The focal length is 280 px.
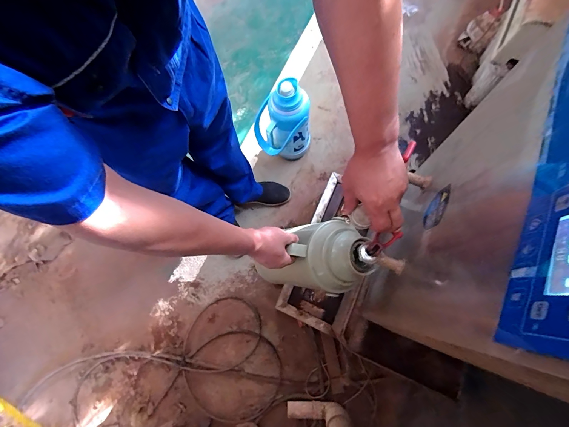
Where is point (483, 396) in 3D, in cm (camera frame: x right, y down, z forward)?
(43.6, 40.2, 61.7)

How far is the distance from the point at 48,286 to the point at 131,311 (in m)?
0.368

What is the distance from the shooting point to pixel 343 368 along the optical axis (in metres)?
1.015

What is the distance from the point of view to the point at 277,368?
104.7cm

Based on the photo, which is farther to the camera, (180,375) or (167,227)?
(180,375)

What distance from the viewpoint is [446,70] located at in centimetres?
134.6

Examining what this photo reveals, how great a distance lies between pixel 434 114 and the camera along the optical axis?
4.200 feet

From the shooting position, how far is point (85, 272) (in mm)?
1179

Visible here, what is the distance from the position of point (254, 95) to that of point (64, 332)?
129.2cm

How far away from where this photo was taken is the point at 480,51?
1290mm

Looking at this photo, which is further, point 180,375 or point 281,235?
point 180,375

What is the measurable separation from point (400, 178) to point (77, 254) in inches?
52.66

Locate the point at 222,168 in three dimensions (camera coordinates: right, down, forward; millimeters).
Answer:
(-226, -165, 1032)

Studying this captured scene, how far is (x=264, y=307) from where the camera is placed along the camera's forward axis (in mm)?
1118

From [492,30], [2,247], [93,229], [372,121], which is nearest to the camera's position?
[93,229]

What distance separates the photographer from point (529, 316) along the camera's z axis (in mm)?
185

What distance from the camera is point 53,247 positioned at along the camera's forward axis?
1203 millimetres

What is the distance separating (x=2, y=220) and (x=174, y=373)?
89.7 cm

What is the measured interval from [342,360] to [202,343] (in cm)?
52.5

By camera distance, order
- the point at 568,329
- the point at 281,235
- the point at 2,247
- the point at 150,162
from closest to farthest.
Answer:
the point at 568,329
the point at 281,235
the point at 150,162
the point at 2,247

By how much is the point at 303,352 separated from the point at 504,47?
1.286m

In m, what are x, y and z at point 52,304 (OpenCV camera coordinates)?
(-0.934, 0.368, 1.126)

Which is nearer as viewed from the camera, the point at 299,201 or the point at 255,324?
the point at 255,324
